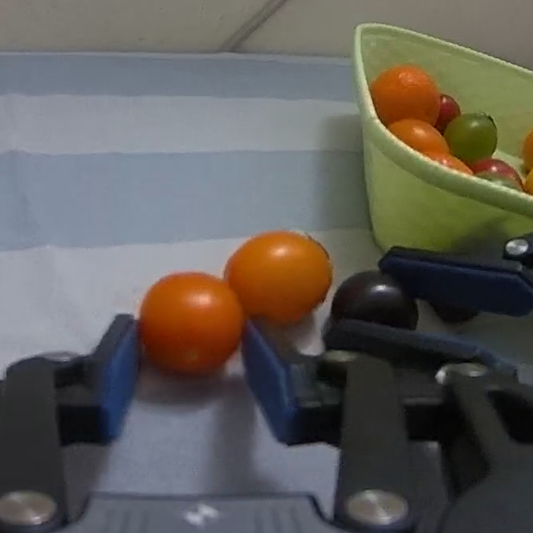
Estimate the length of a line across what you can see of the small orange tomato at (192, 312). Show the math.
Actual span ≈ 2.8 cm
Edges: (192, 272), (192, 375)
Apparent span = 375 − 272 = 103 px
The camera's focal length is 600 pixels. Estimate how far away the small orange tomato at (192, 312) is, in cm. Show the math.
Distance from the camera = focal length × actual span / apparent span = 600 × 2.8 / 103 = 16.3 cm
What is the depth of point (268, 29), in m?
0.407
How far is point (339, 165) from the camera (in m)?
0.286
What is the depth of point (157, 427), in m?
0.151
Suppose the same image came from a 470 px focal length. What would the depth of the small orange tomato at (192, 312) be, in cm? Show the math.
Distance from the camera = focal length × actual span / apparent span = 470 × 2.8 / 103 = 12.8 cm
